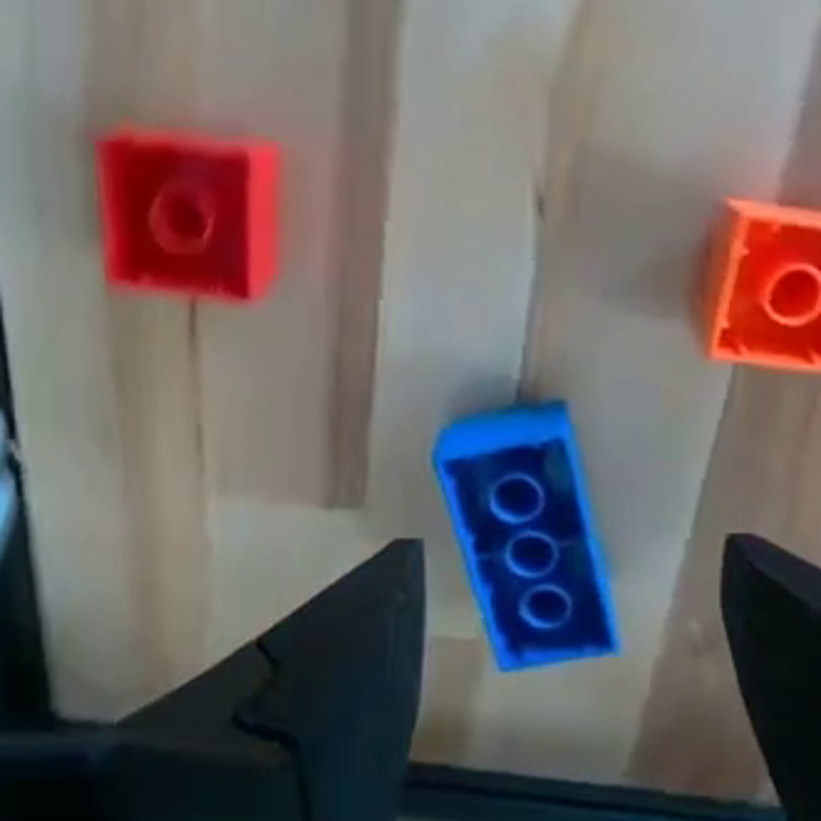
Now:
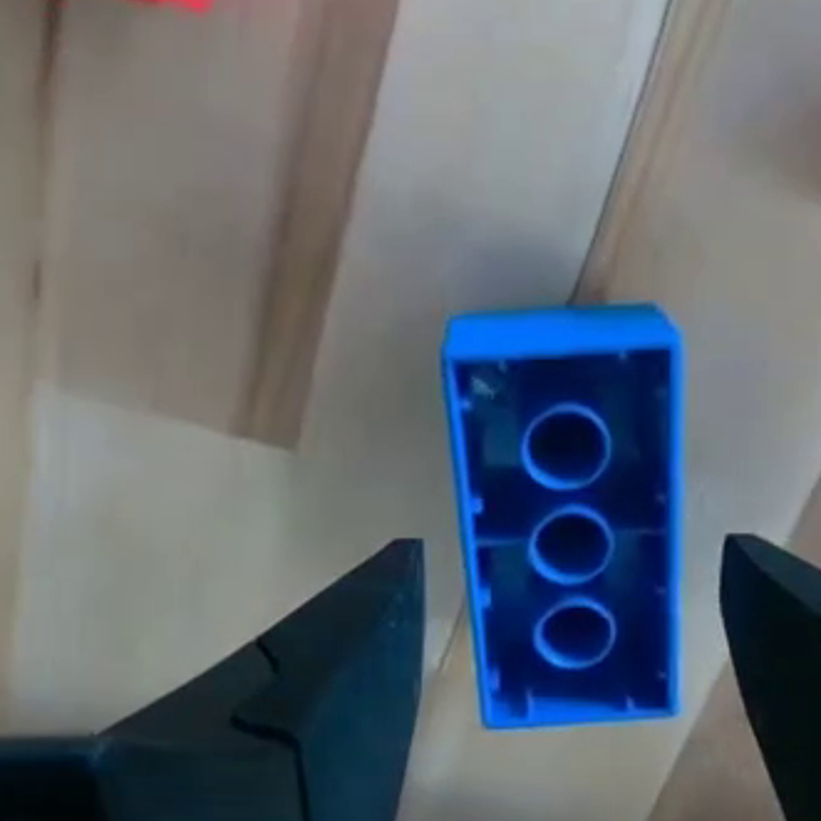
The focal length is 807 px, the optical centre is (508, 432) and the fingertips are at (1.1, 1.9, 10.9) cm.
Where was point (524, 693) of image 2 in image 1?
[521, 647]
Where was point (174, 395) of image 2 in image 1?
[288, 487]
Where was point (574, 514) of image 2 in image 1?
[529, 536]
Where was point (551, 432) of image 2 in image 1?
[506, 491]
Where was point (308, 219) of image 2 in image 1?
[351, 374]
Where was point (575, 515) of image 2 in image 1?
[530, 537]
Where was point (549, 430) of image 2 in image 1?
[505, 489]
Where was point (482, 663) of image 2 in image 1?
[492, 630]
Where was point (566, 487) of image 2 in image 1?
[521, 521]
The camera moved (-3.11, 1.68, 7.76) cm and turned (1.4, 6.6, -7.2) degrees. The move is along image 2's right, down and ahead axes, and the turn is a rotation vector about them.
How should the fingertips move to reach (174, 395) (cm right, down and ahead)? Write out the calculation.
Match in image 1: (288, 487)
Lens distortion: small
Without the rotation = (288, 487) rotated by (-1.4, -6.6, 7.2) degrees = (177, 474)
Shift in y = 474 - 395 = 79 px
Pixels from centre = 474 - 432 = 42 px
Depth = (focal length * move down - pixels from centre * move ahead) / shift = (807 * 1.68 - 42 * 7.76) / 79 = (1355.76 - 325.92) / 79 = 1029.84 / 79 = 13.0 cm
Right of the camera = (x - centre x) * depth / focal length = (174 - 508) * 13.0 / 807 = -5.4 cm
Down from the camera = (y - centre y) * depth / focal length = (395 - 432) * 13.0 / 807 = -0.6 cm
From the fingertips = (right, down, depth) - fingertips = (-5.4, -0.6, 13.0) - (1.1, 1.9, 10.9) = (-6.5, -2.5, 2.1) cm
Between the fingers? no
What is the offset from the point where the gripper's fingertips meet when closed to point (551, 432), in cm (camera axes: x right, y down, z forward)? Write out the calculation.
Match in image 1: (506, 491)
Lens distortion: small
Without the rotation = (506, 491) rotated by (-1.4, -6.6, 7.2) degrees = (404, 505)
Shift in x = 404 - 551 = -147 px
Pixels from centre = 404 - 508 = -104 px
Depth = (focal length * move right - pixels from centre * move ahead) / shift = (807 * (-3.11) - (-104) * 7.76) / (-147) = (-2509.77 - (-807.04)) / (-147) = -1702.73 / (-147) = 11.6 cm
Right of the camera = (x - centre x) * depth / focal length = (551 - 508) * 11.6 / 807 = 0.6 cm
Down from the camera = (y - centre y) * depth / focal length = (432 - 432) * 11.6 / 807 = 0.0 cm
From the fingertips = (right, down, depth) - fingertips = (0.6, 0.0, 11.6) - (1.1, 1.9, 10.9) = (-0.5, -1.9, 0.7) cm
Between the fingers? maybe
